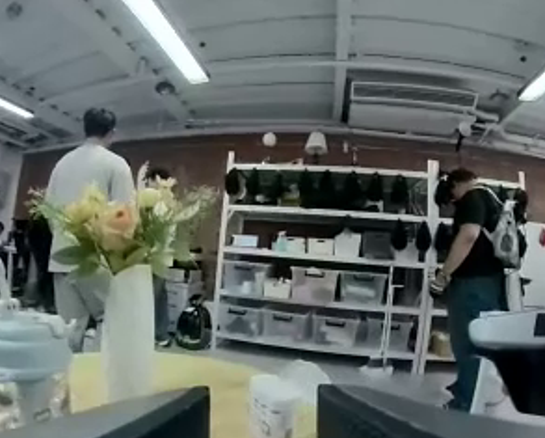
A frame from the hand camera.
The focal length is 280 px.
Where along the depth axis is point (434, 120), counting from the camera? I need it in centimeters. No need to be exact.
I'd say 288 centimeters.
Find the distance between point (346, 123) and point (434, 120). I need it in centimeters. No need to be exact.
Best guess: 103 centimeters.
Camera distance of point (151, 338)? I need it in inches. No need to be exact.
Its depth is about 14 inches.
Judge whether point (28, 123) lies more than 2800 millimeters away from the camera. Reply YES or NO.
YES.
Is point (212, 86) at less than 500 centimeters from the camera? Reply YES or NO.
YES.
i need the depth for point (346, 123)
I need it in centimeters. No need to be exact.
Depth: 338 centimeters.
